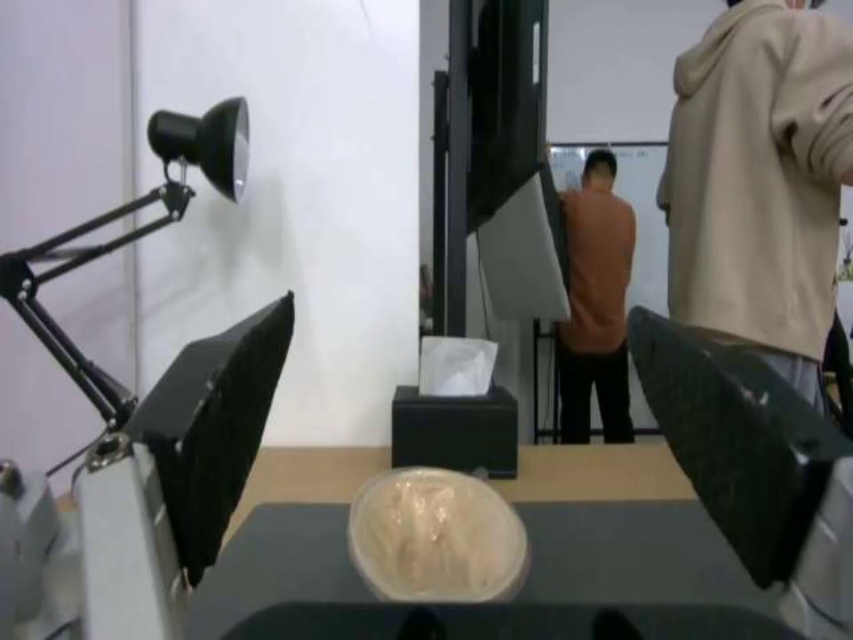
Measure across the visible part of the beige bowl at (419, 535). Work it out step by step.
Physical span: about 15.0 cm
Opposite edges: (347, 535), (526, 535)
Span in the image = 526 - 347 = 179 px
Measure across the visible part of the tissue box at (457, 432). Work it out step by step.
Physical span: about 19.7 cm
Opposite edges: (392, 432), (517, 432)
Span in the image = 517 - 392 = 125 px
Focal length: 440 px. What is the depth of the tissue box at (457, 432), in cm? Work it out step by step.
Depth = focal length * physical span / span in the image = 440 * 19.7 / 125 = 69.3 cm
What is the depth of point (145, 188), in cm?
81.6
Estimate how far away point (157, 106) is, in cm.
81.3
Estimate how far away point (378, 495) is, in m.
0.430
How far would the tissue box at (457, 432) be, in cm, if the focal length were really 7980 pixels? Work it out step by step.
Depth = focal length * physical span / span in the image = 7980 * 19.7 / 125 = 1257.6 cm
